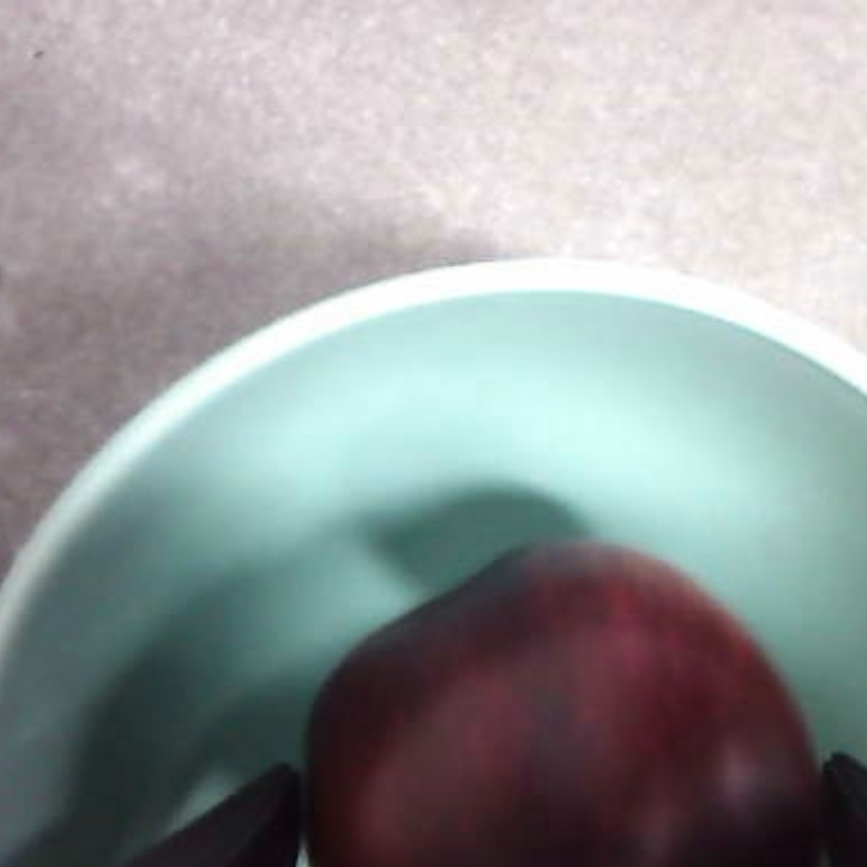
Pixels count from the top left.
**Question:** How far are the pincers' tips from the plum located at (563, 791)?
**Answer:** 2.6 cm

